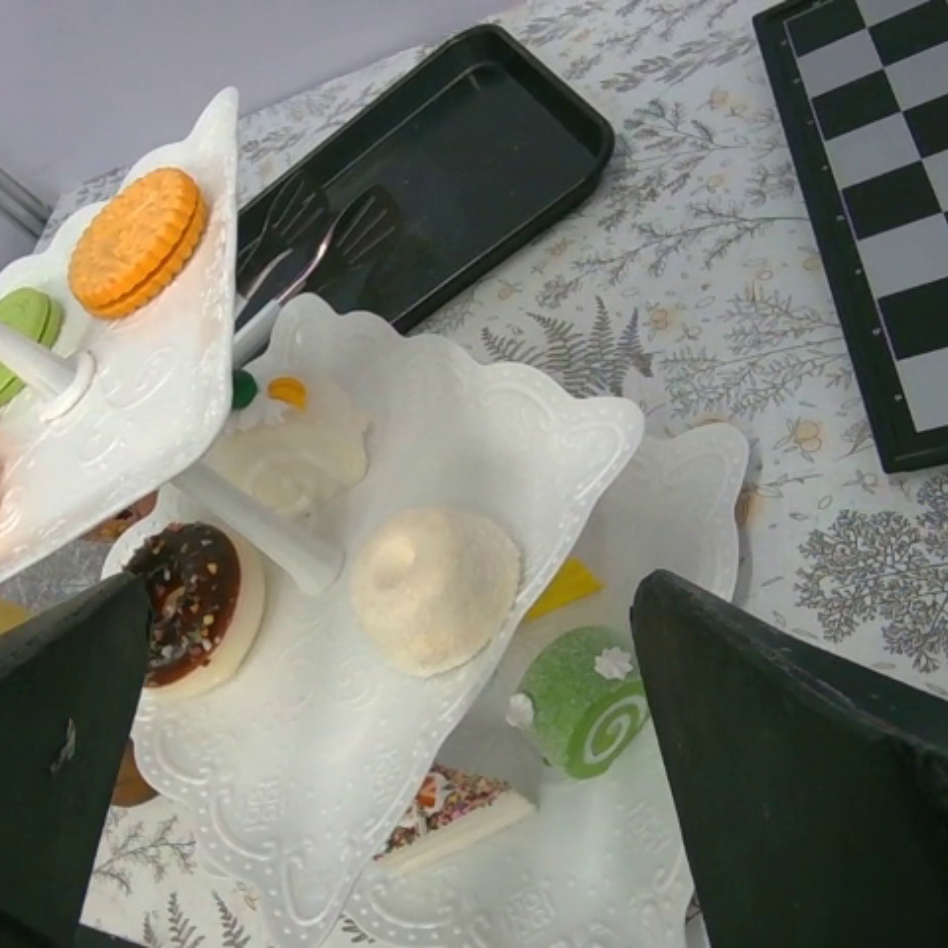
To slide the green roll away from the orange cookie, which way should I push it, right or left, from the camera's view? Return JSON.
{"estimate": "right"}

If the robot collected items in top-down order as shown in the photo, which of the orange cookie or the green roll would be collected earlier? Return JSON.
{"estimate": "the orange cookie"}

If the orange cookie were turned to face away from the green roll, which way would it face in the image, right or left? Return JSON.
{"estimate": "left"}

